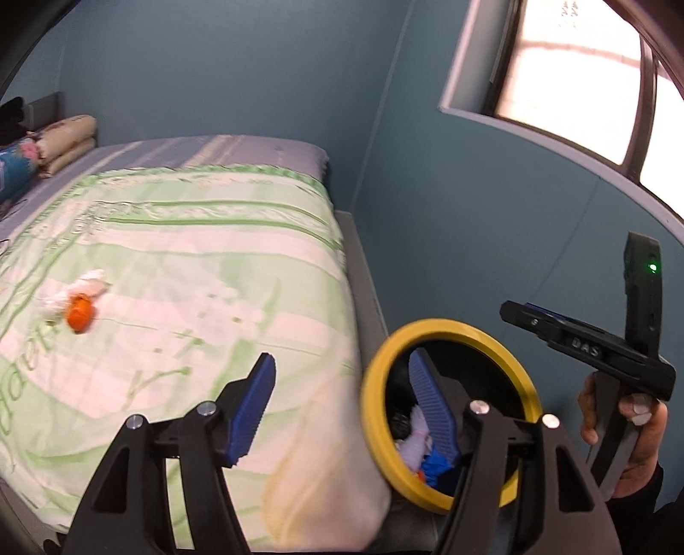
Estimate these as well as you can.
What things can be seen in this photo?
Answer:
There is a bed with a patterned cover, a yellow-rimmed bin with items inside, a small orange object, folded bedding, a window, gripper jaws and a hand holding a black device.
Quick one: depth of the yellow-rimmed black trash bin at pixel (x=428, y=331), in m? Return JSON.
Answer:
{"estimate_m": 0.343}
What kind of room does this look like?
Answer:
It looks like a bedroom with blue-grey walls and a window.
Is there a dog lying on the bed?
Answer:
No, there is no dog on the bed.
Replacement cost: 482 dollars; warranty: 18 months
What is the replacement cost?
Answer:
482 dollars
